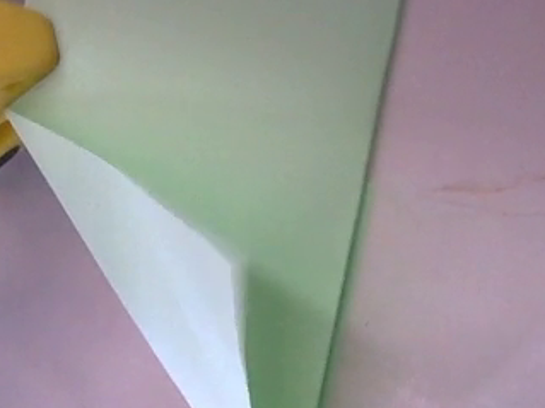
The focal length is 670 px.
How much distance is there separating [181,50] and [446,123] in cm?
8.6

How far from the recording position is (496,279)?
0.440 ft

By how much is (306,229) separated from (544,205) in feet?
0.190

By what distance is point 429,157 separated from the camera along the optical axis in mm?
143

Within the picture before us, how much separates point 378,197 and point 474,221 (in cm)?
2.3

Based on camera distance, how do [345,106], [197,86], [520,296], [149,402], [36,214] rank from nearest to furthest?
[520,296] → [345,106] → [197,86] → [149,402] → [36,214]

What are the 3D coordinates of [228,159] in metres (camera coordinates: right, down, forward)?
(-0.012, -0.012, 0.183)

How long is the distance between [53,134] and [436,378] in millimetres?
114

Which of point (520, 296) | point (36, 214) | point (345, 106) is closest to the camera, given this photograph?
point (520, 296)

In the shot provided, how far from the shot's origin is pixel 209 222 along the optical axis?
18.8 centimetres

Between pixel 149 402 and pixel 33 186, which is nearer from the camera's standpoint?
pixel 149 402

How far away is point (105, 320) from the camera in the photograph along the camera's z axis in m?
0.232

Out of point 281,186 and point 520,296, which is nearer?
point 520,296

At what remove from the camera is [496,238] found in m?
0.134

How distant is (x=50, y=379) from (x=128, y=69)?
0.134 m

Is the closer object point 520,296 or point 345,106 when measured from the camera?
point 520,296

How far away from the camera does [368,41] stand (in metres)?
0.152

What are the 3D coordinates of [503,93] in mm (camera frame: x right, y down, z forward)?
(45, -21, 132)

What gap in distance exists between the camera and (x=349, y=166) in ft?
0.516

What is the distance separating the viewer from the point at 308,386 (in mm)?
167

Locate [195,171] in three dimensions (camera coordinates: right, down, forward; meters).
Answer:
(-0.022, -0.009, 0.192)

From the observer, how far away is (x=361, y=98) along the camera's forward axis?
154mm
